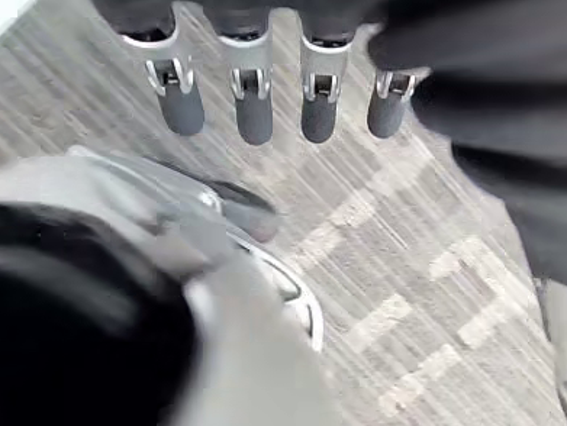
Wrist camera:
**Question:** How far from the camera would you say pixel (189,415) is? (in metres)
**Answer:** 0.156 metres

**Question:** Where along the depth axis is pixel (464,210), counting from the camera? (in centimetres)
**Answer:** 63.3 centimetres

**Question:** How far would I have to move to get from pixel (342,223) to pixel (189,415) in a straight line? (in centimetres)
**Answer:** 51.5 centimetres

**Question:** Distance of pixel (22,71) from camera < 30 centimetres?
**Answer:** no

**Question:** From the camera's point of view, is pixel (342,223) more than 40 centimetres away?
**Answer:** yes

